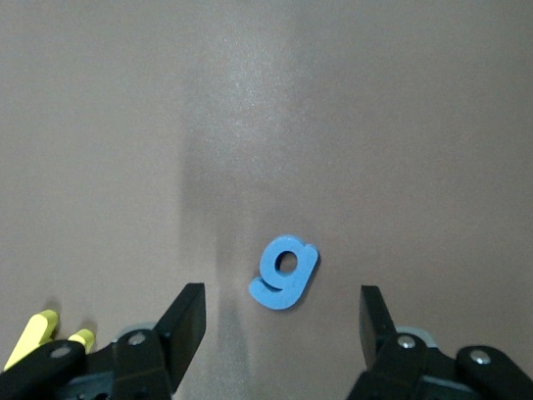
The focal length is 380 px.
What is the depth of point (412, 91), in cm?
18.5
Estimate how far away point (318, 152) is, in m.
0.18
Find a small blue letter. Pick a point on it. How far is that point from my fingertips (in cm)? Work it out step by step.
Where the fingertips would meet: at (281, 312), depth ≈ 16.4 cm
Small blue letter: at (277, 289), depth ≈ 17.5 cm
Forward = object depth − fingertip depth = 17.5 − 16.4 = 1.1 cm
Right of the fingertips ≈ -0.3 cm
Down from the fingertips ≈ -0.7 cm
Total distance = √(forward² + right² + down²) = √(1.1² + (-0.3)² + (-0.7)²) = 1.3 cm
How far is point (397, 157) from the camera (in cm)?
18.2
